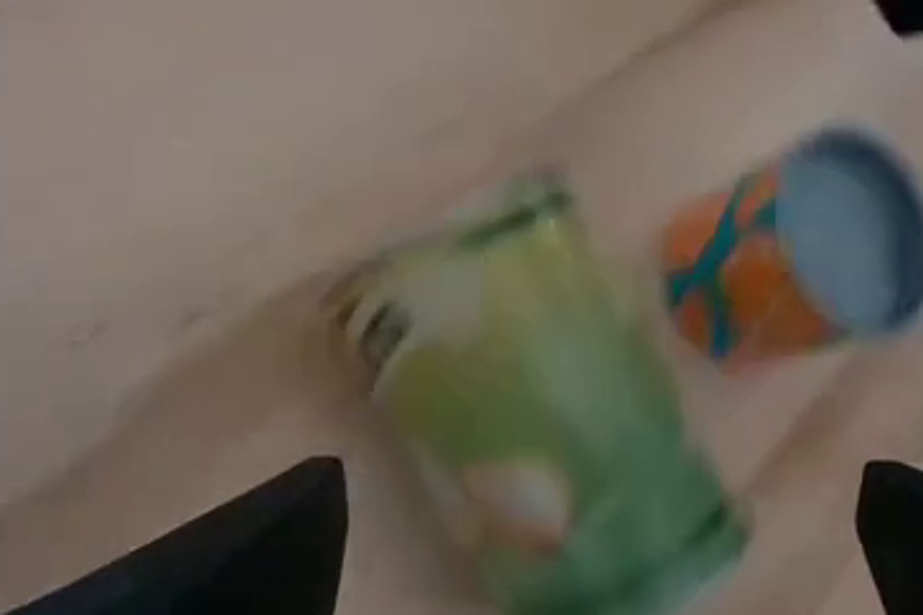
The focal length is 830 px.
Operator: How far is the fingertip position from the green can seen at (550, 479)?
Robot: Approx. 0.070 m.
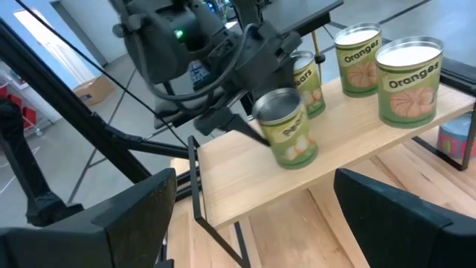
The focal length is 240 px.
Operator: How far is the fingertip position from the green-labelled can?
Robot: Approx. 0.219 m.
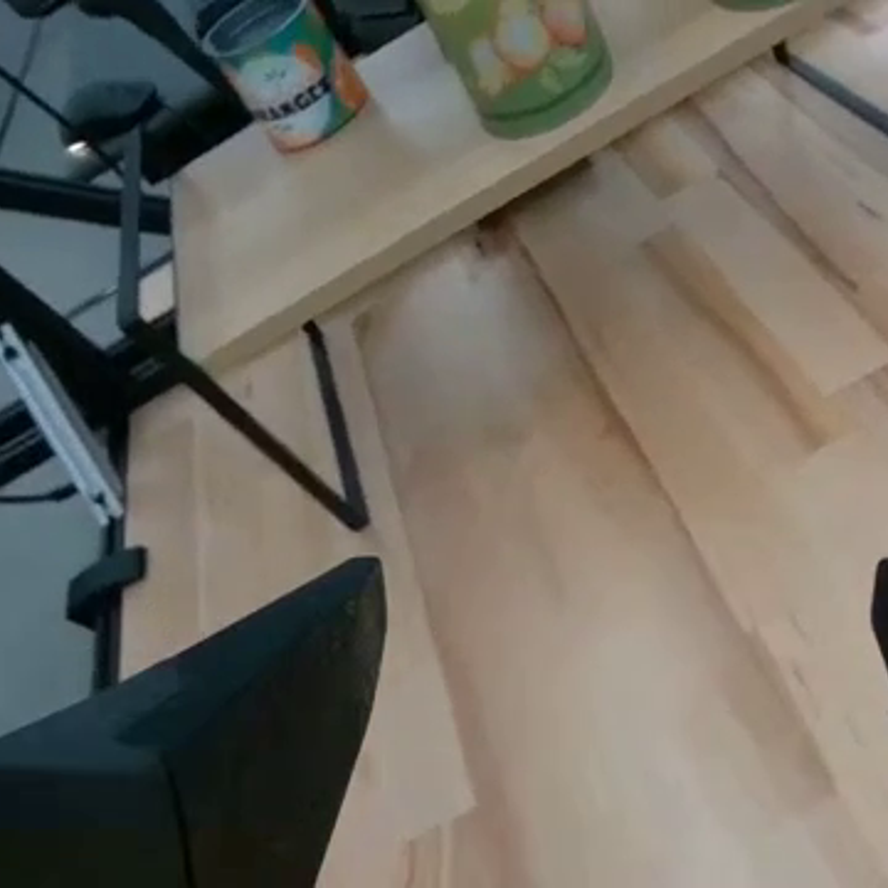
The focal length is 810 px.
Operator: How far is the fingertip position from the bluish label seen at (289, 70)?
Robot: Approx. 0.398 m.
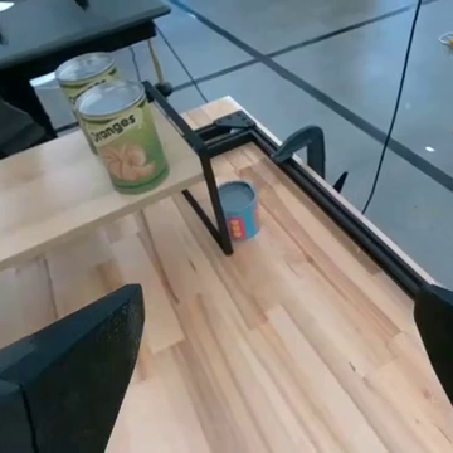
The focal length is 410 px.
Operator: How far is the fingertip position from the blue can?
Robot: Approx. 0.435 m.
